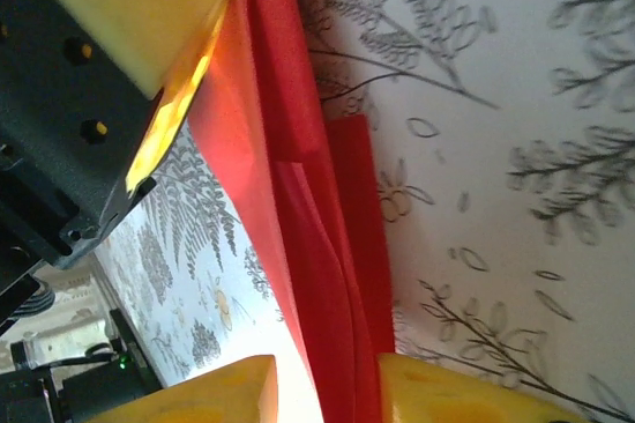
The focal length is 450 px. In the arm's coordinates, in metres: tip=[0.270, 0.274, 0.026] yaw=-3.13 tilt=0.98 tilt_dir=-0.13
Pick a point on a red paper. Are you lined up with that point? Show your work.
Red paper: pixel (309, 216)
Going straight down, the gripper lands at: (346, 366)
Gap right in the picture ≈ -0.012 m
Gap up in the picture ≈ 0.031 m
Picture right, in the arm's axes = (cos(yaw), sin(yaw)) = (cos(-3.13), sin(-3.13)) = (-1.000, -0.012)
Picture up, in the arm's axes = (-sin(yaw), cos(yaw)) = (0.012, -1.000)
Move = gap right × picture right + gap up × picture up = -0.012 × (-1.000, -0.012) + 0.031 × (0.012, -1.000) = (0.012, -0.031) m
Goal = tip + move = (0.270, 0.274) + (0.012, -0.031) = (0.282, 0.243) m
Length of the move = √(0.012² + (-0.031)²) = 0.033 m
Lined up (within 0.02 m)? 0.033 ≥ 0.02, so no
